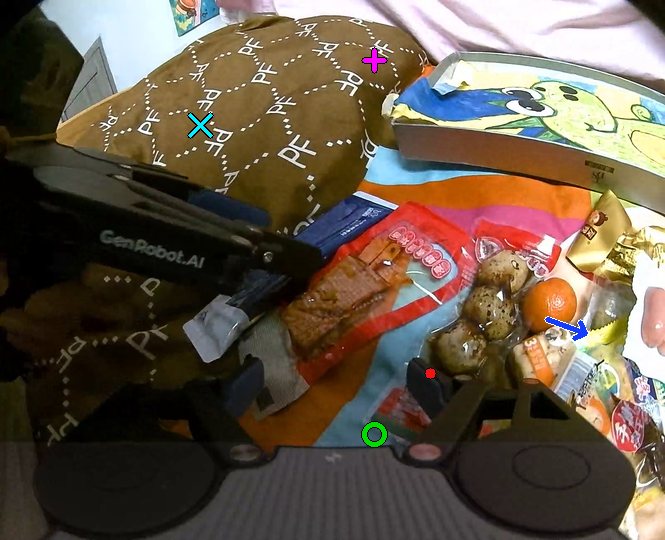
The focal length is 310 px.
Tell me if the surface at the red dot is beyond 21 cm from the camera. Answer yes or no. no
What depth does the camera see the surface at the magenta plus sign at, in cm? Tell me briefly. I'd estimate 27.3 cm.
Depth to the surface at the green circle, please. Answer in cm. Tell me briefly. Depth: 14.0 cm.
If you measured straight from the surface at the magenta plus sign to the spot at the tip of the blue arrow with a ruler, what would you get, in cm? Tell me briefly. roughly 32.8 cm
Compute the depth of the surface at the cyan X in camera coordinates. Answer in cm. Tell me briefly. It's 27.6 cm away.
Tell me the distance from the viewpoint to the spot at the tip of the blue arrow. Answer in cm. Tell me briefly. I'd estimate 12.2 cm.
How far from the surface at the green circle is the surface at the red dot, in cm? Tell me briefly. Around 5.0 cm.
